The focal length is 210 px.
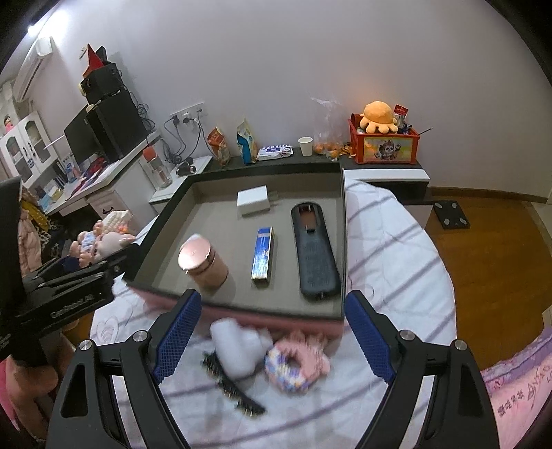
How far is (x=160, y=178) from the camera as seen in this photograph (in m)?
1.07

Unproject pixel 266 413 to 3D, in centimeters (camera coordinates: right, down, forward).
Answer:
(-0.5, 17.1, 15.4)

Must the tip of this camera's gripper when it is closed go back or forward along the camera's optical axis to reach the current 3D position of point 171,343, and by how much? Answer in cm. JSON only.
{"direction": "back", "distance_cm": 5.6}

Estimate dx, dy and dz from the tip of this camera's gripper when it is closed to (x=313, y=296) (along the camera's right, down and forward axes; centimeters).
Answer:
(4.3, 2.9, 9.3)

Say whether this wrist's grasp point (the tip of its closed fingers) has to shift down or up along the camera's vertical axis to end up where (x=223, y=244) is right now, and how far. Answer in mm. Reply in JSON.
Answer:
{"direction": "up", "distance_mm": 26}

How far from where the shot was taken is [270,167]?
1.091ft

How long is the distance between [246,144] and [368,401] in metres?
1.10

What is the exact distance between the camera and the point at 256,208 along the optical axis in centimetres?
33.5

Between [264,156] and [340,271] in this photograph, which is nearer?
[340,271]

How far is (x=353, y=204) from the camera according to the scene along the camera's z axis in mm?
306

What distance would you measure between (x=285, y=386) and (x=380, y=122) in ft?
3.33

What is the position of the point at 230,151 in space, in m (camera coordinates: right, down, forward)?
(-0.250, -0.515, 1.206)

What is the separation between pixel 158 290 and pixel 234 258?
0.372 feet

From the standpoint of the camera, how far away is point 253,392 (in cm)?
17.2

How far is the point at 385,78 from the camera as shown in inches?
28.70

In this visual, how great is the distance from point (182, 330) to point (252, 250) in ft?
0.69

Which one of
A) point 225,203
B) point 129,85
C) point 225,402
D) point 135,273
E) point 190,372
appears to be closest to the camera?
point 225,402

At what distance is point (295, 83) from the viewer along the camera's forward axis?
85.4 cm

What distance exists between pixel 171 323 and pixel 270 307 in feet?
0.54

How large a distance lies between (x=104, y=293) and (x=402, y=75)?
1.28 meters

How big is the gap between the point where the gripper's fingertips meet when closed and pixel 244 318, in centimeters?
8.5

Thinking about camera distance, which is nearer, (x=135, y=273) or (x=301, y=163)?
(x=135, y=273)

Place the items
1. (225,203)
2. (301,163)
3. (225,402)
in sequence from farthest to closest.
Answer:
(225,203), (301,163), (225,402)

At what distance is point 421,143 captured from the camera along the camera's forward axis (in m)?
0.94

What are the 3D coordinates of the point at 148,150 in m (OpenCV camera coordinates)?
(-0.655, -0.455, 0.927)

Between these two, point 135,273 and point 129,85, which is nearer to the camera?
point 135,273

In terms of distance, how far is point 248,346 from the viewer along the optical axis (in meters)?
0.18
